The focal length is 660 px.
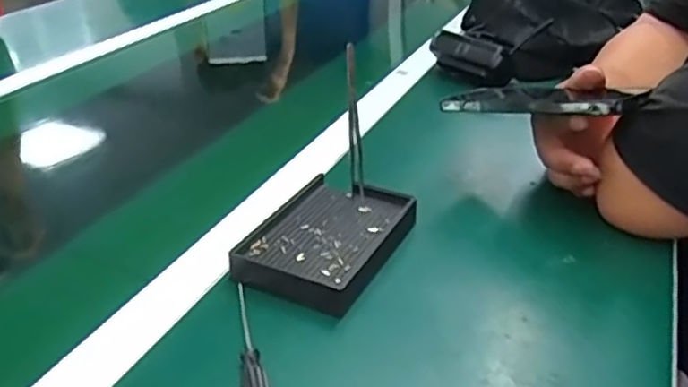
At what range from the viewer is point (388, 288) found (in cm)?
46.1

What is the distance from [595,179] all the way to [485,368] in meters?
0.211

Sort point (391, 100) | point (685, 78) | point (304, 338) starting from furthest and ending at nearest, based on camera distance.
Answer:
point (391, 100) → point (685, 78) → point (304, 338)

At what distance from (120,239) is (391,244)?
1675 millimetres

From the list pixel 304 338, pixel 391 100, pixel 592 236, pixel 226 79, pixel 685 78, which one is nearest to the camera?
pixel 304 338

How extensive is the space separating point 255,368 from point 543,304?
0.201 metres

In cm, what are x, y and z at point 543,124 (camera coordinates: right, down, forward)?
(17.0, -5.8, 56.3)

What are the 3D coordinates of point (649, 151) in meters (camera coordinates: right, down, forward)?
(0.221, -0.030, 0.479)

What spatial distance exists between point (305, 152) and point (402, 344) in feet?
0.882

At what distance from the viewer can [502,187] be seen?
2.001ft

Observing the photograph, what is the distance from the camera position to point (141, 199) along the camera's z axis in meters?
2.023

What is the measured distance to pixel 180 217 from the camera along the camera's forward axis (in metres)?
2.067

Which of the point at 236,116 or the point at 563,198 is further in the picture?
the point at 236,116

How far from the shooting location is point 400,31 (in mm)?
2108

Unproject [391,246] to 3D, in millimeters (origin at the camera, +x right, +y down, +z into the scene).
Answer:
(36, 40, 494)

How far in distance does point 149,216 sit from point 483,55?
1494 millimetres

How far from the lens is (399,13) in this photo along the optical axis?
207.9 cm

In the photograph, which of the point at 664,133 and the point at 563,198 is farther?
the point at 563,198

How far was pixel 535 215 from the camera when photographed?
564 mm

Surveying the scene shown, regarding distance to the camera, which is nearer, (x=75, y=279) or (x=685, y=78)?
(x=685, y=78)

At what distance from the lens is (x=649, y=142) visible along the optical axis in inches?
18.87

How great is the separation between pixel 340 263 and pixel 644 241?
0.240 m

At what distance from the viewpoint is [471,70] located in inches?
31.14
